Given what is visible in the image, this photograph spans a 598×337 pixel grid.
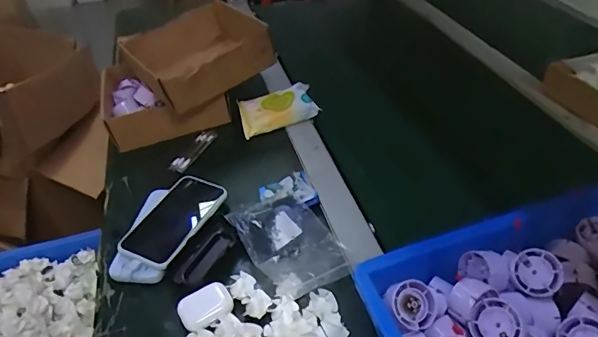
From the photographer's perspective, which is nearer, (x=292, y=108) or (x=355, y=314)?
(x=355, y=314)

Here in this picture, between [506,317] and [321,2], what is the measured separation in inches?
45.88

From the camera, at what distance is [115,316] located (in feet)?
1.717

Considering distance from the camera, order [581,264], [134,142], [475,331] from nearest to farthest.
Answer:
[475,331] < [581,264] < [134,142]

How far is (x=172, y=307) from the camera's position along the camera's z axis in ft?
1.685

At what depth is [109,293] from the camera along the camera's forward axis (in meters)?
0.551

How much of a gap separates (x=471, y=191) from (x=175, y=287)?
25.39 inches

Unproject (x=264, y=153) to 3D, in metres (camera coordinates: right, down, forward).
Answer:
(-0.058, -0.026, 0.757)

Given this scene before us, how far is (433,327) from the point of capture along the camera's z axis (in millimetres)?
432

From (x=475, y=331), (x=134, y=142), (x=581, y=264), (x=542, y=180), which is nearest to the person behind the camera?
(x=475, y=331)

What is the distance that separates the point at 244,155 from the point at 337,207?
18.3 centimetres

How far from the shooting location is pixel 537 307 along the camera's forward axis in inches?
17.62

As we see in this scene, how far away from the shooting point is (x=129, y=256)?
0.562m

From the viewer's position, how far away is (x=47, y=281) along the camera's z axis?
2.679 ft

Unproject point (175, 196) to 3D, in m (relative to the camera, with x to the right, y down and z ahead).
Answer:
(-0.178, 0.041, 0.647)

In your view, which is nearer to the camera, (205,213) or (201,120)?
(205,213)

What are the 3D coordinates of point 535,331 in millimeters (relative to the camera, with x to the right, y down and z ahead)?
(228, 157, 431)

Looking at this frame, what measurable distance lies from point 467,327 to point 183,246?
0.346 m

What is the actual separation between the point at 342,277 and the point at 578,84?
55.6 cm

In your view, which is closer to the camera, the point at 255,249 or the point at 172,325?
the point at 172,325

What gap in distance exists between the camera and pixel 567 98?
0.773m

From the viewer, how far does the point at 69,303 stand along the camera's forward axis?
2.551 ft

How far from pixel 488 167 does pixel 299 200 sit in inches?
18.85
